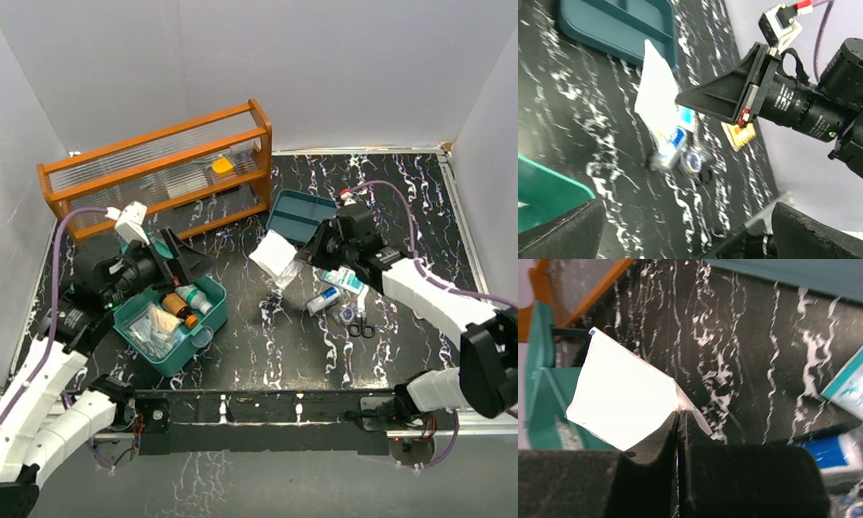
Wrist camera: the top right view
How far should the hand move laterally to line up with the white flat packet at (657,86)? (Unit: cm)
left 3.6

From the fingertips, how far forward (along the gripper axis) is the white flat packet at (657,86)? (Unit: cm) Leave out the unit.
19.3

